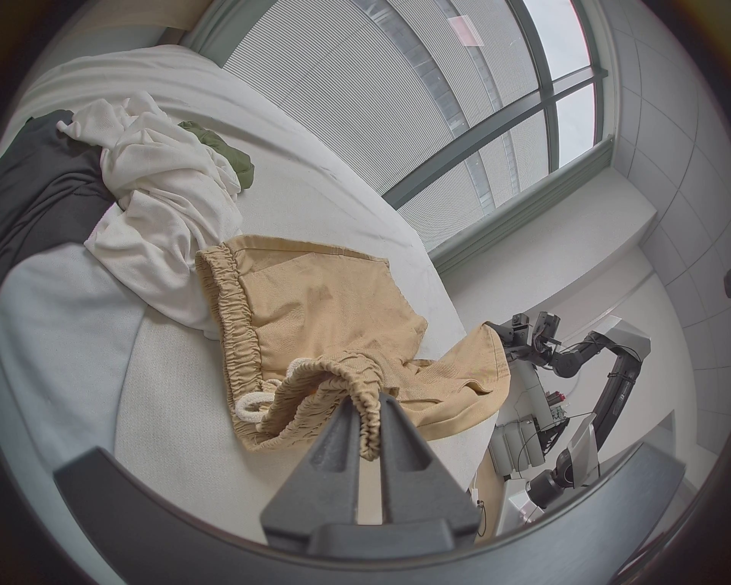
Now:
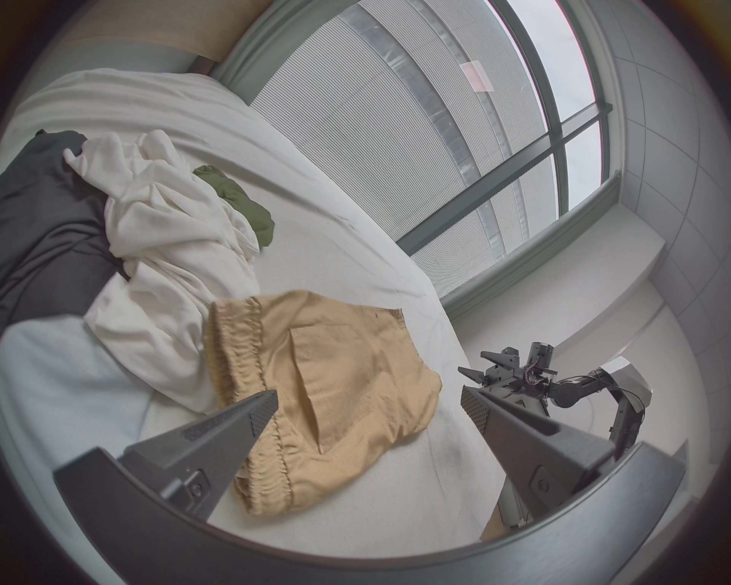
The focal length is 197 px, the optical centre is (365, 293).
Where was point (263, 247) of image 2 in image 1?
[244, 189]
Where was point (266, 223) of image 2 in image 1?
[246, 165]
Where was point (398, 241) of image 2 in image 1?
[383, 195]
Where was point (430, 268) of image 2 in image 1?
[417, 223]
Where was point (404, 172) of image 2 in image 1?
[387, 123]
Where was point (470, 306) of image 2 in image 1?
[458, 259]
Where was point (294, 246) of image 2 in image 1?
[275, 190]
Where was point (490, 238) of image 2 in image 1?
[481, 196]
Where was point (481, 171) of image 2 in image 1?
[470, 124]
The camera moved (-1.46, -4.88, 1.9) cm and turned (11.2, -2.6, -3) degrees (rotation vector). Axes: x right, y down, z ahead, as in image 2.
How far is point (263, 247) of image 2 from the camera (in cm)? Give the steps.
Match in image 1: (244, 189)
Lens distortion: too large to triangulate
Estimated depth ≈ 27.5 cm
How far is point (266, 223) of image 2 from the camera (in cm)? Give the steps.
Match in image 1: (246, 165)
Lens distortion: too large to triangulate
Estimated depth ≈ 25.4 cm
